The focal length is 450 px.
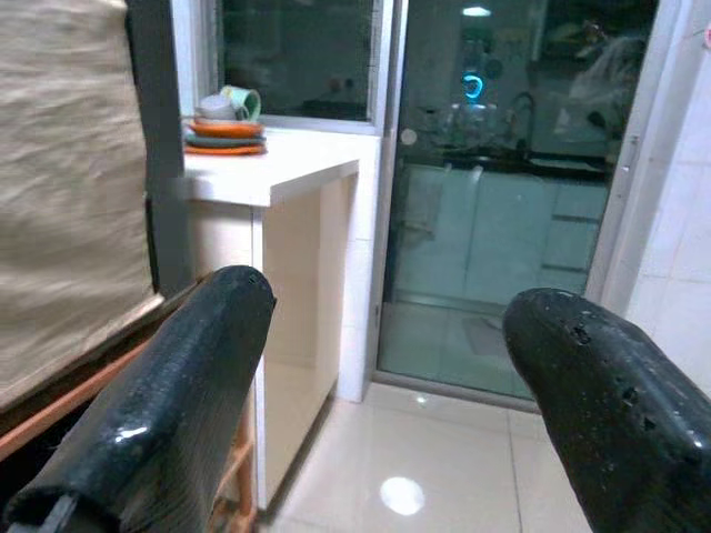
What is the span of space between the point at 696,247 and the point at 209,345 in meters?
1.116

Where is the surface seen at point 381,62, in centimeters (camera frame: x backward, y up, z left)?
(-105.8, 47.4, -7.5)

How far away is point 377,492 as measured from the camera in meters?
1.052

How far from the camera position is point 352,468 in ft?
3.658

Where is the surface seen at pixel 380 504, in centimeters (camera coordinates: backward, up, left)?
(-102.2, -53.2, -7.0)

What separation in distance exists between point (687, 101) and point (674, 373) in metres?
1.130

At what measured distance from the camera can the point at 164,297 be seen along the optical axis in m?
0.629

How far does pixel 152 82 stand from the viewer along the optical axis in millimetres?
554

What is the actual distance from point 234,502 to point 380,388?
599 mm

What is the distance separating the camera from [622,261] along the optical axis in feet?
3.450

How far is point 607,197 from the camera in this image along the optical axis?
43.36 inches

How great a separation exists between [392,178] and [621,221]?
549 mm

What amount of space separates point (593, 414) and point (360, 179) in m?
1.046

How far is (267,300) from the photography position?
103mm

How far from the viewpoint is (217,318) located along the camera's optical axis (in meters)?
0.075

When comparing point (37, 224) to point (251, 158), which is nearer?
point (37, 224)

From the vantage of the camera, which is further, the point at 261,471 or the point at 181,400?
the point at 261,471

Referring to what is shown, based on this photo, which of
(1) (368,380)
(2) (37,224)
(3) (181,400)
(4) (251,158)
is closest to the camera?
(3) (181,400)

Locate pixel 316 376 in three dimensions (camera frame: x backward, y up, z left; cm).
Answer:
(-108.6, -26.3, 7.9)

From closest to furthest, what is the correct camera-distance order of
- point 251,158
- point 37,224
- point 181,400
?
1. point 181,400
2. point 37,224
3. point 251,158

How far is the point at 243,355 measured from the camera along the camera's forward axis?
0.281 feet

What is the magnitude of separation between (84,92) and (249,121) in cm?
52.6

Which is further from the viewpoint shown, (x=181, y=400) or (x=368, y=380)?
(x=368, y=380)
